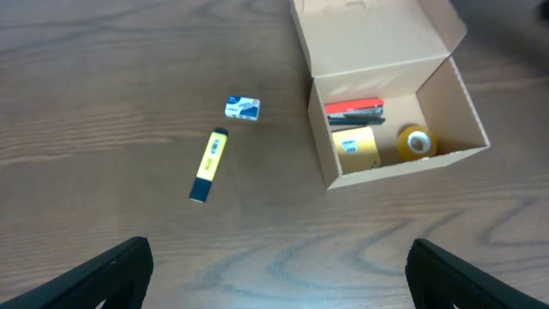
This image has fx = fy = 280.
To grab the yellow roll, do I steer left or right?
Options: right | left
right
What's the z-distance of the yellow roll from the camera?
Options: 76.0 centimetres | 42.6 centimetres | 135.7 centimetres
42.6 centimetres
